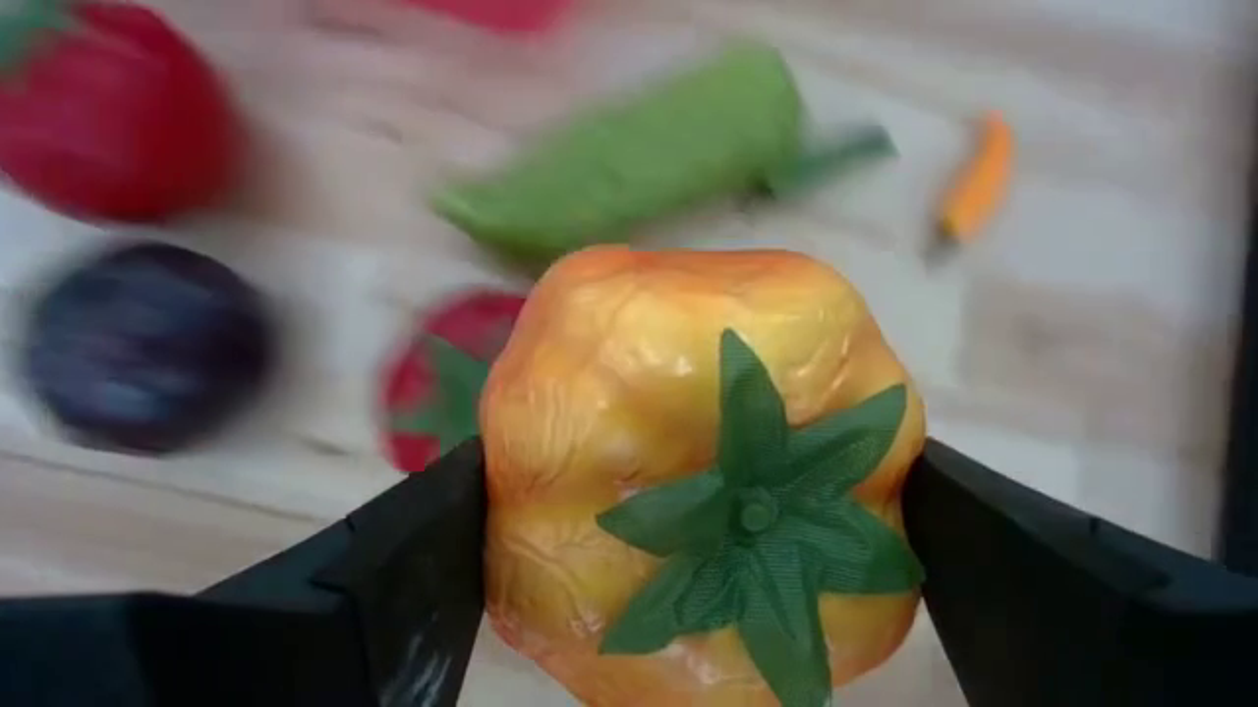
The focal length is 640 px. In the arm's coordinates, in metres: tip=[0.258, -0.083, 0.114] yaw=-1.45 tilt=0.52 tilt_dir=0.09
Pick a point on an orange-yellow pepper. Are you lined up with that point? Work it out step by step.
Orange-yellow pepper: pixel (600, 413)
Where the gripper would land: (701, 465)
Offset right in the picture: about -0.016 m
Offset up in the picture: about 0.007 m
Picture right, in the arm's axes = (cos(yaw), sin(yaw)) = (cos(-1.45), sin(-1.45)) = (0.121, -0.993)
Picture up, in the arm's axes = (-sin(yaw), cos(yaw)) = (0.993, 0.121)
Move = offset right * picture right + offset up * picture up = -0.016 * (0.121, -0.993) + 0.007 * (0.993, 0.121) = (0.005, 0.017) m
Goal = tip + move = (0.258, -0.083) + (0.005, 0.017) = (0.263, -0.066) m
Length of the move = sqrt(0.005^2 + 0.017^2) = 0.018 m
Lined up (within 0.02 m)? 0.018 < 0.02, so yes
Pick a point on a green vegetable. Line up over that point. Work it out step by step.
Green vegetable: pixel (683, 146)
Where the gripper would land: (701, 465)
Offset right in the picture: about 0.004 m
Offset up in the picture: about 0.099 m
Picture right, in the arm's axes = (cos(yaw), sin(yaw)) = (cos(-1.45), sin(-1.45)) = (0.121, -0.993)
Picture up, in the arm's axes = (-sin(yaw), cos(yaw)) = (0.993, 0.121)
Move = offset right * picture right + offset up * picture up = 0.004 * (0.121, -0.993) + 0.099 * (0.993, 0.121) = (0.099, 0.008) m
Goal = tip + move = (0.258, -0.083) + (0.099, 0.008) = (0.357, -0.075) m
Length of the move = sqrt(0.099^2 + 0.008^2) = 0.099 m
Lined up before moving (within 0.02 m)? 0.099 >= 0.02, so no
